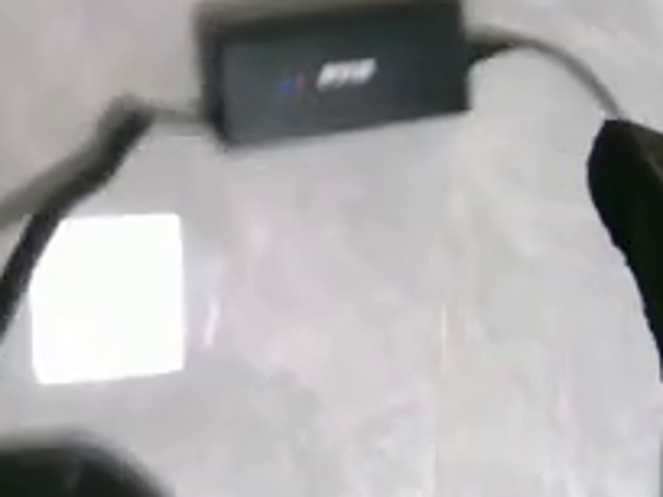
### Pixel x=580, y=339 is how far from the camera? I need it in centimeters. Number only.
99.5

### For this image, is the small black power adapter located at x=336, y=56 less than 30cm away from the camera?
no

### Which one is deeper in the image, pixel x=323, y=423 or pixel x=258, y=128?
pixel x=323, y=423

